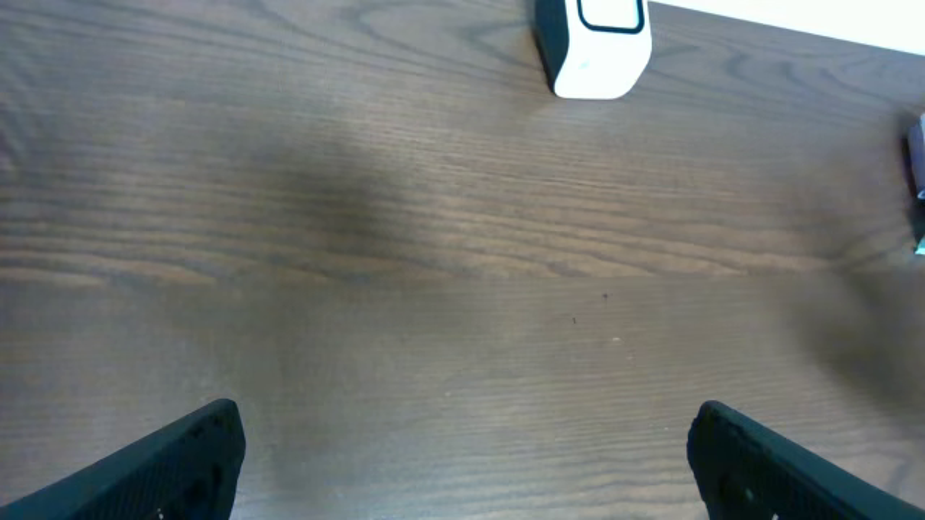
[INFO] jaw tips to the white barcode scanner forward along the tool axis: 0.380 meters
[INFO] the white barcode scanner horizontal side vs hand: right
